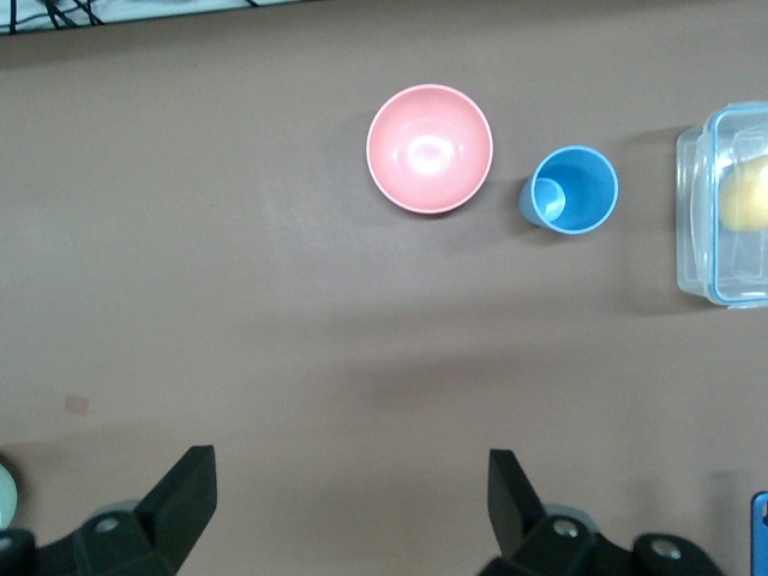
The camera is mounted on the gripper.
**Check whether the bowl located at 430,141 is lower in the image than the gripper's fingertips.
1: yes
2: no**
2

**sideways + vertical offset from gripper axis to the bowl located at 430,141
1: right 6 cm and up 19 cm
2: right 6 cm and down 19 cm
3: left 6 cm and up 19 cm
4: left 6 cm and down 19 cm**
1

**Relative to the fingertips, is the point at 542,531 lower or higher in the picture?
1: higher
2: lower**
2

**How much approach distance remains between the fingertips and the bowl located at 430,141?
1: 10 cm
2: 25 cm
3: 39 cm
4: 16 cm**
3

